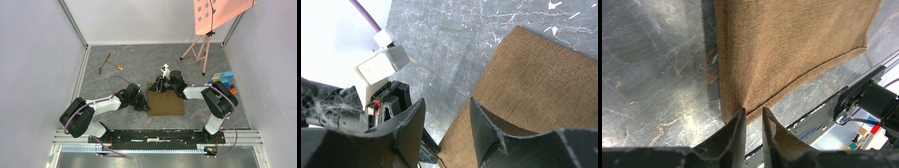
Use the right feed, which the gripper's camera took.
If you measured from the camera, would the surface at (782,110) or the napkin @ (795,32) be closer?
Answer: the napkin @ (795,32)
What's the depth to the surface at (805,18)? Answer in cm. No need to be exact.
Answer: about 17 centimetres
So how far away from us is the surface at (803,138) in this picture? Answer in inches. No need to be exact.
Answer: about 14 inches
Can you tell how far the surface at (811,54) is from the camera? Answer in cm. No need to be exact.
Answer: about 21 centimetres
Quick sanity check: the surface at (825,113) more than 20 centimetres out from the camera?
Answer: yep
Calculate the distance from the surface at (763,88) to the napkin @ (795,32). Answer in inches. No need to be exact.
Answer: about 2 inches
